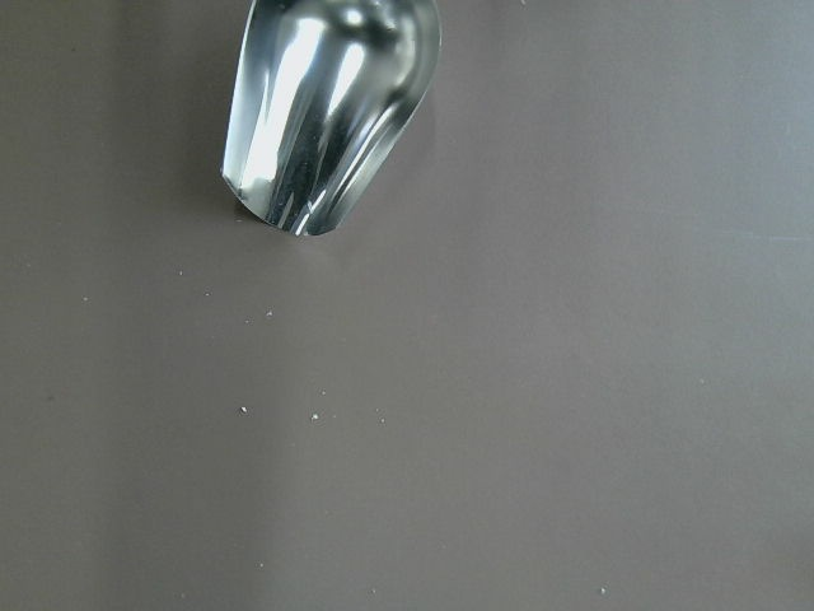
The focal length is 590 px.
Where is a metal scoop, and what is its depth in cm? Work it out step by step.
Position in the image: (324, 115)
Edges: (233, 94), (406, 125)
Apparent size = √((406 − 233)² + (125 − 94)²) = 176 px
Real size ≈ 8.9 cm
Depth = focal length × real size / apparent size = 590 × 8.9 / 176 = 29.8 cm
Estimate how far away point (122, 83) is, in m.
0.326
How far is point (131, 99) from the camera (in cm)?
32.6
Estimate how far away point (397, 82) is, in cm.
30.0
